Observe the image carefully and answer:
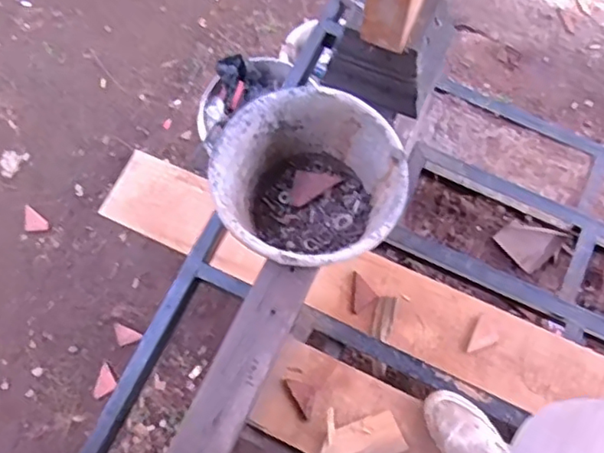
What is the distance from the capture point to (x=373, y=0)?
85.9cm

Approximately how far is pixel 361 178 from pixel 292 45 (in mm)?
719

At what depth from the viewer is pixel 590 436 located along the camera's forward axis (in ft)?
1.939

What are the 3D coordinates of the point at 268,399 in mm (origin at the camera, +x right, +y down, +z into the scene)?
(-68, 348, 1202)

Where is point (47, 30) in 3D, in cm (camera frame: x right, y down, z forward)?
(-74.2, -57.1, 175.5)

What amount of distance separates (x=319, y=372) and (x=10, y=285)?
37.75 inches

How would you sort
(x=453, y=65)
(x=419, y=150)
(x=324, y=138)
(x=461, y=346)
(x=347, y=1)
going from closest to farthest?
(x=324, y=138)
(x=347, y=1)
(x=461, y=346)
(x=419, y=150)
(x=453, y=65)

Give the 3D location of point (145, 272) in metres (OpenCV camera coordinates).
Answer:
(-0.440, 0.130, 1.679)

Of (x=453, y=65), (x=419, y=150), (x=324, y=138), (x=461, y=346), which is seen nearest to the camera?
(x=324, y=138)

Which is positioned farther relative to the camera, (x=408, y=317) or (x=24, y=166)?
(x=24, y=166)

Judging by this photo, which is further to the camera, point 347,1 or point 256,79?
point 256,79

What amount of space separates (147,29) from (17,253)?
74.4 centimetres

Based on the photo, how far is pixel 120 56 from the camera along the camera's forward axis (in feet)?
5.786

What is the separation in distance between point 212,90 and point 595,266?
116.7cm

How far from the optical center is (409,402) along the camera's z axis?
119.5 cm

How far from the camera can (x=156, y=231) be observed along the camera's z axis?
1.400 meters

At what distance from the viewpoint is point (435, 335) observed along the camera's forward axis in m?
1.347

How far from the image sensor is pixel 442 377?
3.993 feet

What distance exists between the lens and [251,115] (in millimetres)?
890

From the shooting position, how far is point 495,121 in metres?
1.770

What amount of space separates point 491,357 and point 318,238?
60.0cm

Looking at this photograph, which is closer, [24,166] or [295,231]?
[295,231]

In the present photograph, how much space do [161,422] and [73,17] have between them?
118.8 cm
